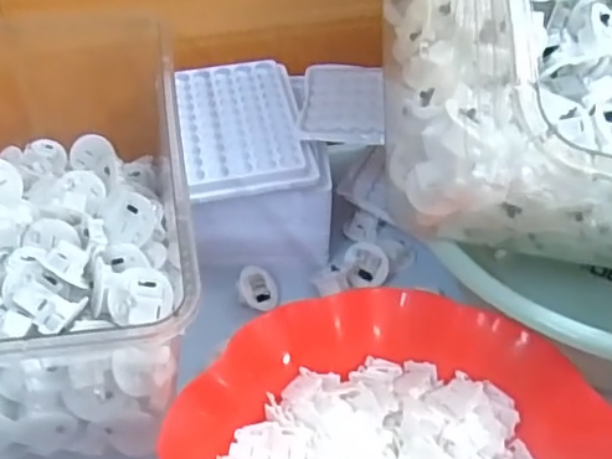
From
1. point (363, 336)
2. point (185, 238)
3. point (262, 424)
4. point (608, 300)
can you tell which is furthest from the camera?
point (608, 300)

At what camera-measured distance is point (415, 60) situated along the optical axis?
0.382 metres

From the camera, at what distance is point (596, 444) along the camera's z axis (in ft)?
1.192

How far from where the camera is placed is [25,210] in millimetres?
396

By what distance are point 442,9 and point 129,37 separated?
25.2 centimetres

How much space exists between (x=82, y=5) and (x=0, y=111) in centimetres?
11.5

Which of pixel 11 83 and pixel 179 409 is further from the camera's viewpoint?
pixel 11 83

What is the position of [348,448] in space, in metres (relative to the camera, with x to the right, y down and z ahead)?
(0.022, 0.116, 0.378)

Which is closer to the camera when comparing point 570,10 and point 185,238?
point 185,238

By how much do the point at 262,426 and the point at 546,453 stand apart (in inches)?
5.92

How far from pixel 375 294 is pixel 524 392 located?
9.6 centimetres

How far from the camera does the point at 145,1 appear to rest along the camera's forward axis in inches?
20.22

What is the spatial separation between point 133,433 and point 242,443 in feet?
0.196

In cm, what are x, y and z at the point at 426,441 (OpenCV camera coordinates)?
(6.3, 11.2, 37.9)

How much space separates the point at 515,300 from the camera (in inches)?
14.83

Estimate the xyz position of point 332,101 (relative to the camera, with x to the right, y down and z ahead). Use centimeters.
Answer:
(1.8, -9.1, 50.7)

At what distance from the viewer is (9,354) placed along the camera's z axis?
0.936 feet

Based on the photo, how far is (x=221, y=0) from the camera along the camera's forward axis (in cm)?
54.0

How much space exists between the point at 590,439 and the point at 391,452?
100 mm

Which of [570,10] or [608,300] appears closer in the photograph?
[570,10]

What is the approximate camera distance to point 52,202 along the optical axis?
1.350 ft

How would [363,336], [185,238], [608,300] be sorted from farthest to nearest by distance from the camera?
[608,300]
[363,336]
[185,238]

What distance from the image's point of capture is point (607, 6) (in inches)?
16.56
